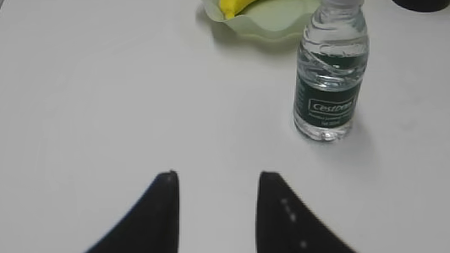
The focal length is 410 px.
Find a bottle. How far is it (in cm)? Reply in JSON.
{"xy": [334, 46], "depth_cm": 32.8}
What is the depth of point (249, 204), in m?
0.377
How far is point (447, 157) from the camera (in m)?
0.389
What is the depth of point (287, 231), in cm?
8.5
